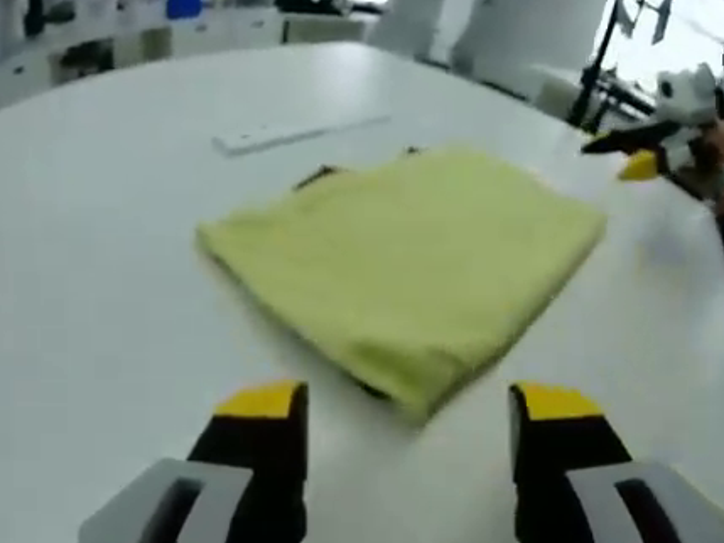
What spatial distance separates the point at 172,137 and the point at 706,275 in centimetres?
70.9

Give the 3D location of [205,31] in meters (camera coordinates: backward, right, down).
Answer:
(-1.670, -1.012, -1.408)

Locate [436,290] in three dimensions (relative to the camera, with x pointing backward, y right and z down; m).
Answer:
(-0.241, 0.050, 0.013)

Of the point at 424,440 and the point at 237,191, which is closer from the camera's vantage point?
the point at 424,440

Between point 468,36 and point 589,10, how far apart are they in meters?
1.692

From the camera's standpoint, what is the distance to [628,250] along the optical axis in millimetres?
320

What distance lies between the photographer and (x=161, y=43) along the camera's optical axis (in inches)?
68.07

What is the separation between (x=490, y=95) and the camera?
2.501 feet

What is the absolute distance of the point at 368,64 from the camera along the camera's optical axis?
79.4 cm

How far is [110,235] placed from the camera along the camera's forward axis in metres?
0.238

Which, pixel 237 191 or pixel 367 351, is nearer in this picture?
pixel 367 351

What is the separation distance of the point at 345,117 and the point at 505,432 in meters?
0.445

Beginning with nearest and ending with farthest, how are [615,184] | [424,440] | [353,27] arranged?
[424,440] < [615,184] < [353,27]

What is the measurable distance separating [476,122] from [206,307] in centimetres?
53.5

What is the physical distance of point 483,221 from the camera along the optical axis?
313mm

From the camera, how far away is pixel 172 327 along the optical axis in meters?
0.192

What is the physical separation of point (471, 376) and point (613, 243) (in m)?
0.265

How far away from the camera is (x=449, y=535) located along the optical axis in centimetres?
12.8

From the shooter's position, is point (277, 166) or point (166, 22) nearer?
point (277, 166)

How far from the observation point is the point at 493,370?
19.9 centimetres

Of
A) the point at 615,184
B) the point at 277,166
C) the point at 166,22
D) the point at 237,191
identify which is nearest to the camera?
the point at 237,191

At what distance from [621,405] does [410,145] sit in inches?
14.51

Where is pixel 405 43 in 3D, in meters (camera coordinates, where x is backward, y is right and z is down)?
(-2.431, 0.308, -1.814)
